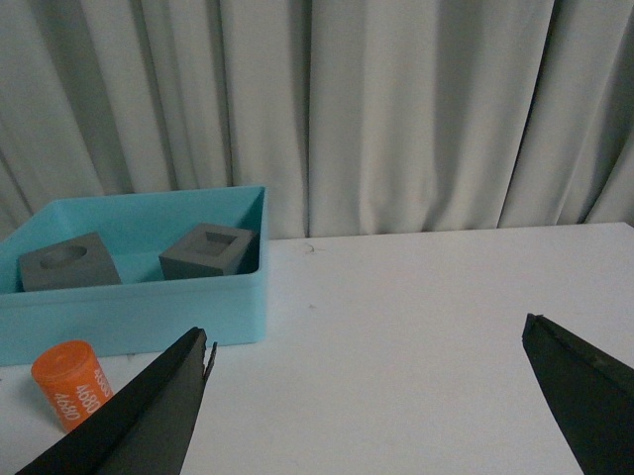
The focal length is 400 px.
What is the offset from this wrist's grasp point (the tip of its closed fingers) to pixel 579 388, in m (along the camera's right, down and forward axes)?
(0.047, 0.008, -0.018)

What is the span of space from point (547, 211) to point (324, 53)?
44.7 cm

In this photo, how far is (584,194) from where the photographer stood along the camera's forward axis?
2.127 ft

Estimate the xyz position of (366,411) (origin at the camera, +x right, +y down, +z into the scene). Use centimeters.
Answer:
(4.7, 16.4, 38.2)

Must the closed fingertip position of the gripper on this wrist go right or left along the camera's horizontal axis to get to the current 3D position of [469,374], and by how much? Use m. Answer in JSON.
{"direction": "right", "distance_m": 0.153}

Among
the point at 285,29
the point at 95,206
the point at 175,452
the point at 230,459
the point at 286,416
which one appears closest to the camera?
the point at 175,452

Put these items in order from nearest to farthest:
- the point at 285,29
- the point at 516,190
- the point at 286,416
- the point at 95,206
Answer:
the point at 286,416
the point at 285,29
the point at 95,206
the point at 516,190

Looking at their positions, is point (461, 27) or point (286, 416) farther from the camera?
point (461, 27)

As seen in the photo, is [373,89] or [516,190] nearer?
[373,89]

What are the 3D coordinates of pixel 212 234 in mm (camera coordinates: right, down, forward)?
(-137, -11, 515)

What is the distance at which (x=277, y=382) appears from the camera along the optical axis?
412 millimetres

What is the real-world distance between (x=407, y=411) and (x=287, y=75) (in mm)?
433

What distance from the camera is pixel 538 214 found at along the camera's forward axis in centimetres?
65.8

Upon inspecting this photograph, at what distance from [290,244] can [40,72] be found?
409 mm

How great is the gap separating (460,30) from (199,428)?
554mm

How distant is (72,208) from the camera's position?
586mm

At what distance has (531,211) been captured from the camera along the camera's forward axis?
0.65 meters

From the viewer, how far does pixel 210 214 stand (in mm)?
611

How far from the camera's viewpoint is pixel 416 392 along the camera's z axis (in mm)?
398

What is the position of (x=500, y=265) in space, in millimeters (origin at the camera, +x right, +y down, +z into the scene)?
(272, 35, 584)

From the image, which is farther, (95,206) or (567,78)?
(95,206)

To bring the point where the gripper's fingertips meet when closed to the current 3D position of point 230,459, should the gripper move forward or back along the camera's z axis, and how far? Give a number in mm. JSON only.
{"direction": "forward", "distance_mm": 243}

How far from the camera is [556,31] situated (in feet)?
1.62

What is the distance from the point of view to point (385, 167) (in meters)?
0.61

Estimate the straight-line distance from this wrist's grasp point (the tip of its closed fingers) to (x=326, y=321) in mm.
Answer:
399

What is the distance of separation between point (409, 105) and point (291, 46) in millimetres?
180

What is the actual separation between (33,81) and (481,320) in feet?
2.12
